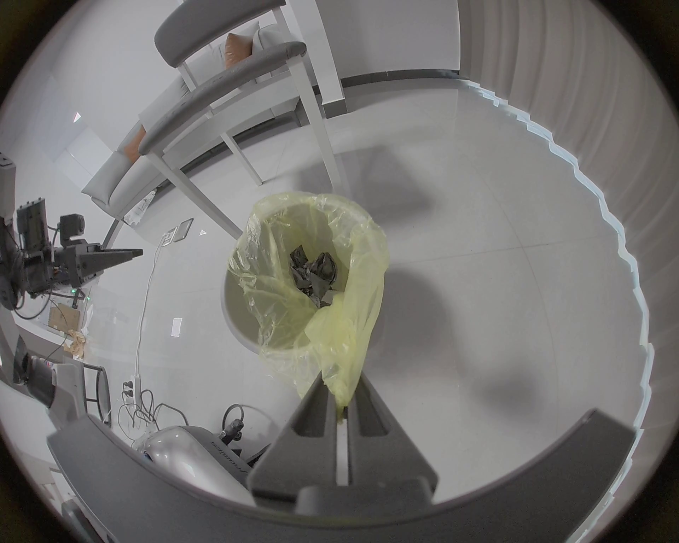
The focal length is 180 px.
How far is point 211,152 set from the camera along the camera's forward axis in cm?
117.1

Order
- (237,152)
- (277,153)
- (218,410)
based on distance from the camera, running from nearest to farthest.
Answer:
(218,410), (237,152), (277,153)

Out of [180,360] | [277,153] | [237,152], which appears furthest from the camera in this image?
[277,153]

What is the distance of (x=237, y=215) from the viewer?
2.305 feet

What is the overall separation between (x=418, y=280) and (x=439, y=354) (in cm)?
17.3

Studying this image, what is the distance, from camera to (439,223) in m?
0.460

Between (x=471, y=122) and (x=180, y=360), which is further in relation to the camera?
(x=471, y=122)

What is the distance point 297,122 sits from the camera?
3.030 feet

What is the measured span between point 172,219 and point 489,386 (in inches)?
65.20

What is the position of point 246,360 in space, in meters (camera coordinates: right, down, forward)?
(-0.251, 0.238, 0.435)

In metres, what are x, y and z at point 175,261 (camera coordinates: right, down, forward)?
(-0.802, -0.053, 0.716)

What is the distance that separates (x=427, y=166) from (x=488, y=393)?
0.693 m

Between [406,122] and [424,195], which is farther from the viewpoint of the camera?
[406,122]

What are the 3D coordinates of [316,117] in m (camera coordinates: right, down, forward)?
(-0.041, -0.285, 0.276)

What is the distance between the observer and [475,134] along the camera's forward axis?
596mm

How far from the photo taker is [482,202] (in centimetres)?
45.4

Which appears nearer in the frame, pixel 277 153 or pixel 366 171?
pixel 366 171

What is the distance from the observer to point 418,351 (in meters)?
0.352

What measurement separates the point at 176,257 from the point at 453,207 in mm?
1174

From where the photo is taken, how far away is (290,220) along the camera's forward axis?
28.1 centimetres

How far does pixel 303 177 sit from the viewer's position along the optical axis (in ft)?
2.248

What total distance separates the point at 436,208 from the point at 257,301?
1.694ft

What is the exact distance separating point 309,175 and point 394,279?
0.536 meters
